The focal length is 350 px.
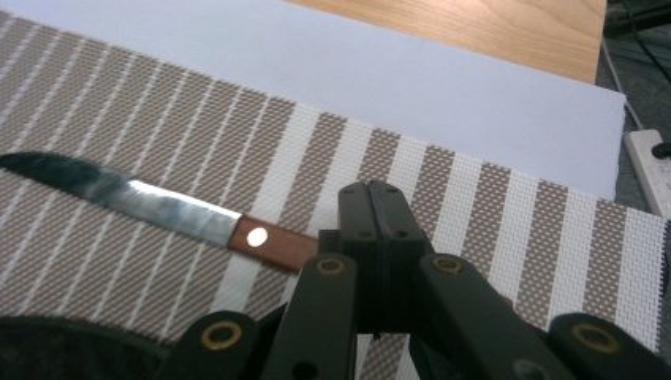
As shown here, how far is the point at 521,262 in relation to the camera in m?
0.12

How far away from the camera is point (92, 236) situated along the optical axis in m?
0.13

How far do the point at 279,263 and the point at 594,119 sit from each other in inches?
5.49

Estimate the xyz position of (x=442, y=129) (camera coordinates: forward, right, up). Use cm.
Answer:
(14.0, 4.4, 2.5)

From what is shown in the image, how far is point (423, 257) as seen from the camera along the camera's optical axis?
7.3 centimetres

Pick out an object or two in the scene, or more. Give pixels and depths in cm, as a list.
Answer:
- knife [159,208]: 13.0 cm
- striped mat [443,182]: 13.3 cm

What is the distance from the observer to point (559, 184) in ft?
0.44

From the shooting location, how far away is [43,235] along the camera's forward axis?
0.13 meters

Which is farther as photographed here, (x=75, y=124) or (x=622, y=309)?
(x=75, y=124)

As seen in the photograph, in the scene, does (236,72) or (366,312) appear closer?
(366,312)

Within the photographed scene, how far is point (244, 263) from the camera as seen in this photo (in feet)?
0.41

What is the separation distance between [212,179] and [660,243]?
0.557 ft

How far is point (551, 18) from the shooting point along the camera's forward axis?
17.9 cm

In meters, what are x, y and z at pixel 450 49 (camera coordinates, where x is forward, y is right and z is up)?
(0.152, 0.051, 0.062)

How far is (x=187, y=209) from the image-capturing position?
0.424ft

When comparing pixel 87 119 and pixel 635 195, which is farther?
pixel 635 195

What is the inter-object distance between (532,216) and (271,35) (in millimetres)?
132

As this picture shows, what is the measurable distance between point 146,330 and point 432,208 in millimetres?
111
